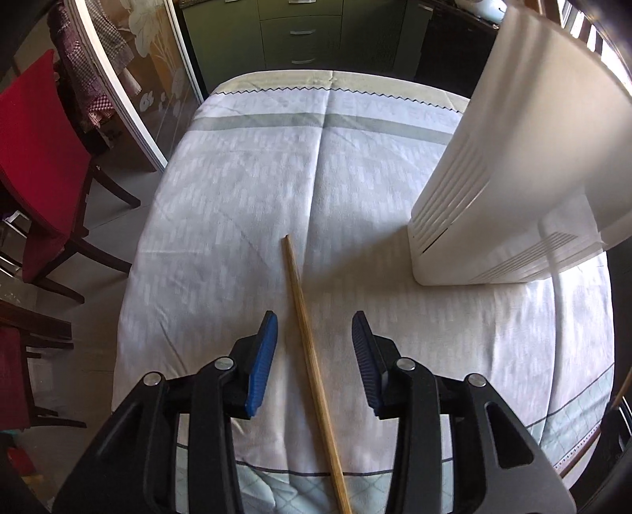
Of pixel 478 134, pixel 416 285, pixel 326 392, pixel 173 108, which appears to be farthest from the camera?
pixel 173 108

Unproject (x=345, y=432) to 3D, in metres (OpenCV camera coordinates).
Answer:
(0.019, 0.105, 0.119)

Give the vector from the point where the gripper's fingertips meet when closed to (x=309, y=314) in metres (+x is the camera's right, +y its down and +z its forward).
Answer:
(-0.003, -0.001, 0.014)

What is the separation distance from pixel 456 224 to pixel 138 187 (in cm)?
146.4

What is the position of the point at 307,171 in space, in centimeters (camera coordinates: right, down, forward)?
(-0.5, -6.9, 18.2)

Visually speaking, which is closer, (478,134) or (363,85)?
(478,134)

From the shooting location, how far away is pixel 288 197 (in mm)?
173

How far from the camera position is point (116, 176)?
3.608 ft

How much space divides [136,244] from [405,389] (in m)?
1.229

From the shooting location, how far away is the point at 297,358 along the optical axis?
136mm

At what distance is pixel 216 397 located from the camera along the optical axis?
0.201ft

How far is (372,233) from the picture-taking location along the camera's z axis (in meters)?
0.163

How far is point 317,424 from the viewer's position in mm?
121

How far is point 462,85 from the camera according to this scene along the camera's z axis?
0.761m

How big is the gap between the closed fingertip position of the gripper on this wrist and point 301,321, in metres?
0.014

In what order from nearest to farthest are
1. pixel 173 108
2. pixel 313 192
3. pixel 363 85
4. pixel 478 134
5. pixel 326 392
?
pixel 478 134, pixel 326 392, pixel 313 192, pixel 363 85, pixel 173 108

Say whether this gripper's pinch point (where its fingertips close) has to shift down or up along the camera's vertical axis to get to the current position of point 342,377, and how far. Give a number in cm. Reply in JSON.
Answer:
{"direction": "down", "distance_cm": 3.5}

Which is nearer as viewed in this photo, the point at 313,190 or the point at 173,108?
the point at 313,190

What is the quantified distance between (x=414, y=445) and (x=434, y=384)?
26mm

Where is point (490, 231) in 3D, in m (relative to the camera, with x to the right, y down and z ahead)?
(0.065, -0.010, 0.072)

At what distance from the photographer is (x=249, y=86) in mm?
232

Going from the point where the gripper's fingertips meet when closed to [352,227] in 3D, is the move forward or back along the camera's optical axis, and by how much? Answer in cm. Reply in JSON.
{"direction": "forward", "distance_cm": 3.4}

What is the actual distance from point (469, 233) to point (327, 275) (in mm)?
91

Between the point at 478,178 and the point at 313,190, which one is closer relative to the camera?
the point at 478,178

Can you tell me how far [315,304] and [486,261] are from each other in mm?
100

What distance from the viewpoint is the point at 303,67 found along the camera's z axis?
120.2 centimetres

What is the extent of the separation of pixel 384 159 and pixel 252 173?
0.110 metres
